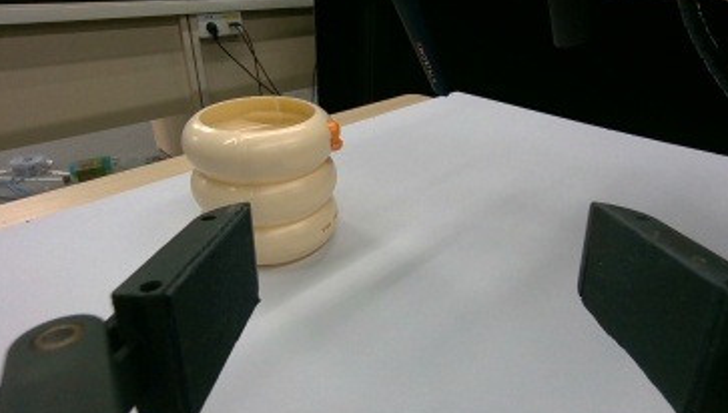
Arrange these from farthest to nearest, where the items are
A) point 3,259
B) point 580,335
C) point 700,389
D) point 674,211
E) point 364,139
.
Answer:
point 364,139 → point 674,211 → point 3,259 → point 580,335 → point 700,389

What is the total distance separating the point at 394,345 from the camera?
0.819 ft

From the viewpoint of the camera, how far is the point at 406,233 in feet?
1.167

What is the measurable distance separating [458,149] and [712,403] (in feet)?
1.560

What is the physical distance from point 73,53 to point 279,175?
84.8 cm

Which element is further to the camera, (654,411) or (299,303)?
(299,303)

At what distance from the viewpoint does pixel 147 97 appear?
99.1cm

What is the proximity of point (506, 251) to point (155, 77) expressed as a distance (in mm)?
929

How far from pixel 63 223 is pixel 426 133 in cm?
40.5

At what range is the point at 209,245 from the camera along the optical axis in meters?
0.078

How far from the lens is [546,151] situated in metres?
0.527

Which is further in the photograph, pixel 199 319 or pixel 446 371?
pixel 446 371

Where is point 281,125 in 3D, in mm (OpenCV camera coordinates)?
(-63, -63, 335)

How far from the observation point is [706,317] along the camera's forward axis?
64mm

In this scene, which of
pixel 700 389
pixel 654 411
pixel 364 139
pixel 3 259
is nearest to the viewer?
pixel 700 389

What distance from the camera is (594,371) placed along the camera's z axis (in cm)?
23.6

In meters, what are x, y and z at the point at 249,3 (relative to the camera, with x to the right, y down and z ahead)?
(-0.271, -0.485, 1.030)

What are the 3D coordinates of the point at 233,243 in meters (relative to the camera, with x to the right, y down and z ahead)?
(-0.025, 0.007, 0.086)

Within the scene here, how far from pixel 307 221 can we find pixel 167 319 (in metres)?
0.242

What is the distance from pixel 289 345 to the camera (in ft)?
0.815

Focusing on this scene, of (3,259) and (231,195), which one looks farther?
(3,259)

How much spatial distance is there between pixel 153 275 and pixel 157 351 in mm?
11

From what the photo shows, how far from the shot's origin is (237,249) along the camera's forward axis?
0.287 feet
